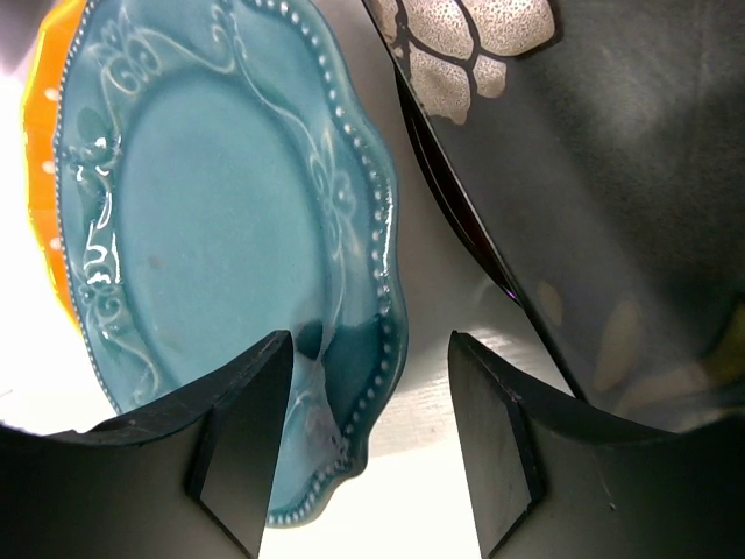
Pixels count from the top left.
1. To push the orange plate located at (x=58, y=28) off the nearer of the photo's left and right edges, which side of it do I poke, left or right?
right
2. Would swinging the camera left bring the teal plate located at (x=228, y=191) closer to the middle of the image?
yes
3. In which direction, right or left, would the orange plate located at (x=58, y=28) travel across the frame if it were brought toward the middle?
right
